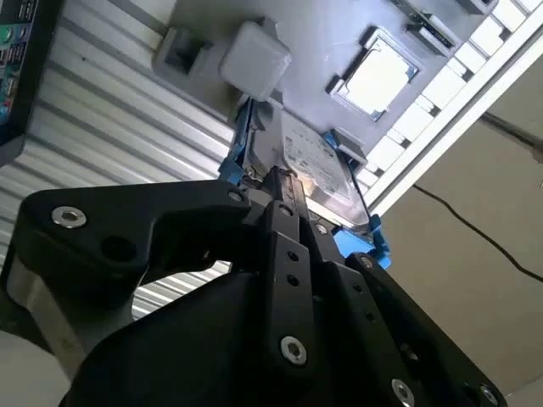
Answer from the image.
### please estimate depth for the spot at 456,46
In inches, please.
11 inches

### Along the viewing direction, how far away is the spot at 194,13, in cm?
27 centimeters

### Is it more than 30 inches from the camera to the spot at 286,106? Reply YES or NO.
NO

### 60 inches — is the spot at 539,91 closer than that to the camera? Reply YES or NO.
YES

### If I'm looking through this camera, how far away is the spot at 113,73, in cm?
30 centimeters

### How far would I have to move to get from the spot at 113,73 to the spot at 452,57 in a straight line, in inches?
12 inches

